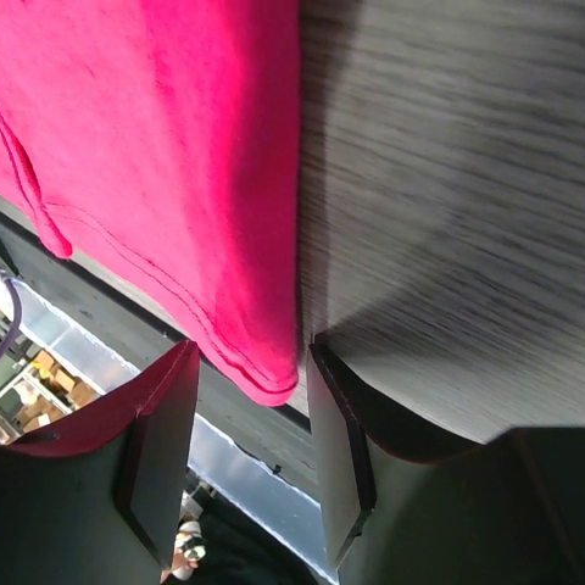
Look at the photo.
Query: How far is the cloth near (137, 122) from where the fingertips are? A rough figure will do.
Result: 0.07 metres
